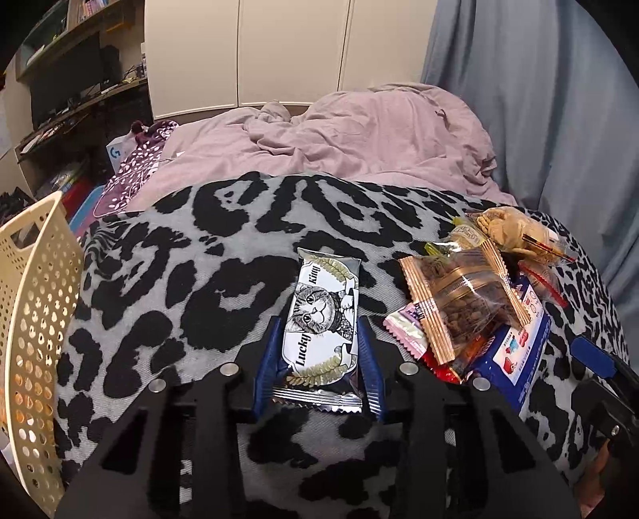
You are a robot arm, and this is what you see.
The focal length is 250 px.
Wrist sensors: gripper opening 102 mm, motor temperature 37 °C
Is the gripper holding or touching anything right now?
Yes, it appears to have a white and black packet with a cat drawing on it between its blue-padded jaws.
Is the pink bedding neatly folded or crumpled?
Crumpled in a heap
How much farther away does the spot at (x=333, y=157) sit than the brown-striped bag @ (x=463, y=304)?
41.7 cm
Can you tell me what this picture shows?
A gripper with blue-padded jaws is at a packet with a cat drawing on it, on a leopard-print cover beside a pile of snack packets, with a yellow basket, crumpled pink bedding and a grey-blue curtain around it.
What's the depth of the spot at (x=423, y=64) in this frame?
78.5 cm
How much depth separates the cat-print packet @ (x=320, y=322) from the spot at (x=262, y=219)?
5.5 cm
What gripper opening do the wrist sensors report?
102 mm
